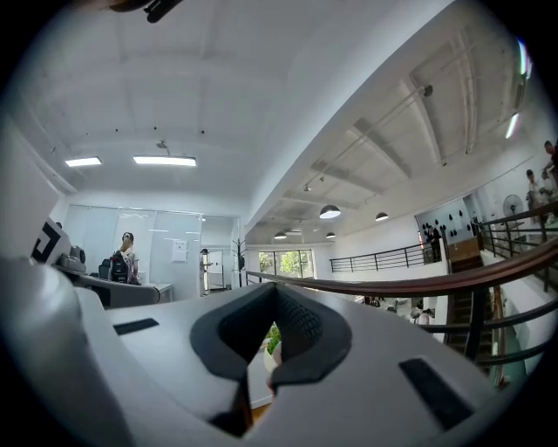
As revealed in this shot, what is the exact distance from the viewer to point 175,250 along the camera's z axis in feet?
8.238

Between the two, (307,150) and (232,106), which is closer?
(307,150)

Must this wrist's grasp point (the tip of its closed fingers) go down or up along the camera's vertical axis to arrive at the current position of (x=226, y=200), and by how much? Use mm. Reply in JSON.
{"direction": "up", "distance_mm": 590}

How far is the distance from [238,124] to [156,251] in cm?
326.1

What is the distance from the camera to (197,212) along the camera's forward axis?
2946 millimetres

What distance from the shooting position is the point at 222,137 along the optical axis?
254.4 centimetres

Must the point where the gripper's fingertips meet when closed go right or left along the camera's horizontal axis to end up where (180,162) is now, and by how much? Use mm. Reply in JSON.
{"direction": "left", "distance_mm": 1666}

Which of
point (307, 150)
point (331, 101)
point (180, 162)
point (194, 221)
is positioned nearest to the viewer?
point (331, 101)

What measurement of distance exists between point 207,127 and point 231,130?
521 millimetres

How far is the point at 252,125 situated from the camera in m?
2.378

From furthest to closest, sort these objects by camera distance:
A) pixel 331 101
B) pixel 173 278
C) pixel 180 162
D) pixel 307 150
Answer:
pixel 173 278, pixel 180 162, pixel 307 150, pixel 331 101

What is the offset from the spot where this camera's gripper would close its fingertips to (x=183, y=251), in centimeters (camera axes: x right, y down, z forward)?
(-209.6, 65.1, 247.3)

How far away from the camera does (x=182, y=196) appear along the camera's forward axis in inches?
113.49

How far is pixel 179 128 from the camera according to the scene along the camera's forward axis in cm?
204.6

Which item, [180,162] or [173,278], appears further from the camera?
[173,278]

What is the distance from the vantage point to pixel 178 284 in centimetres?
232.6

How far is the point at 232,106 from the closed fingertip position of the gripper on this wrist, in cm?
296.7

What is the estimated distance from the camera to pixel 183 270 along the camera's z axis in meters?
2.467

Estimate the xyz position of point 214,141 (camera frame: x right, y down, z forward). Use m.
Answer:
(-1.353, -1.722, 2.486)

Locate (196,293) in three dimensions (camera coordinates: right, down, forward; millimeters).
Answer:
(-1772, 1616, 2439)

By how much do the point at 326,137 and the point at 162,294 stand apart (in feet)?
12.769

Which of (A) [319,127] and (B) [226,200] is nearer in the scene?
(A) [319,127]

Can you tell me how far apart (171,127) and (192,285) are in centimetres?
341.8

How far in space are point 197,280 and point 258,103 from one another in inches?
150.90

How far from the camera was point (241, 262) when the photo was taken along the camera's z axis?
111.03 inches

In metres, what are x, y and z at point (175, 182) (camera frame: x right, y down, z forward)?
(-2.618, -0.977, 2.865)

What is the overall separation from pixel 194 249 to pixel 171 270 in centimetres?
71.7
